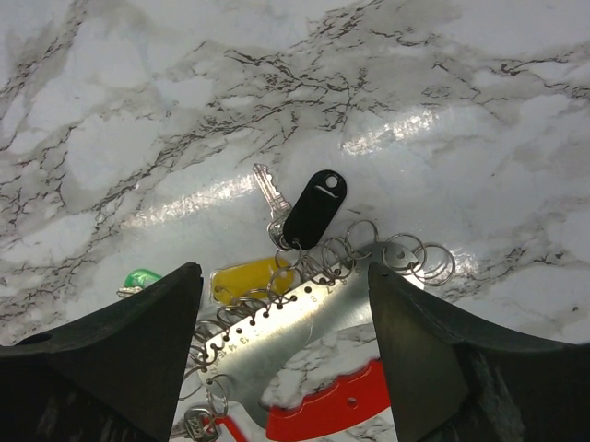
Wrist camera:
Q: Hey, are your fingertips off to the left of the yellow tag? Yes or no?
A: No.
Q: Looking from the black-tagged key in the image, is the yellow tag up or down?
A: Down.
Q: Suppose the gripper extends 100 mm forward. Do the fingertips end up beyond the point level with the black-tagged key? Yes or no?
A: Yes.
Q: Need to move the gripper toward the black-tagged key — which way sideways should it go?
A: Right.
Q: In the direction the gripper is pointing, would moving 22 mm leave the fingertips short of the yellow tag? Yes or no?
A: Yes.
